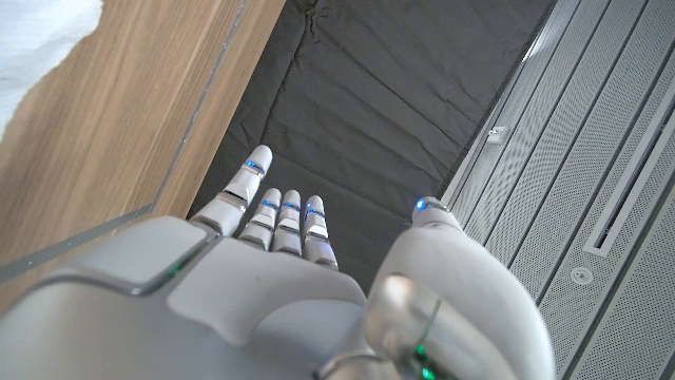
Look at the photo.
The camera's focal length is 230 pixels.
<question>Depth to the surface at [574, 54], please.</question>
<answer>~154.2 cm</answer>
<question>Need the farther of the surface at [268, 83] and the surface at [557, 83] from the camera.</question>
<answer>the surface at [557, 83]</answer>
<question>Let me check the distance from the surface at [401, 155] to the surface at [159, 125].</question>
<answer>~79.7 cm</answer>
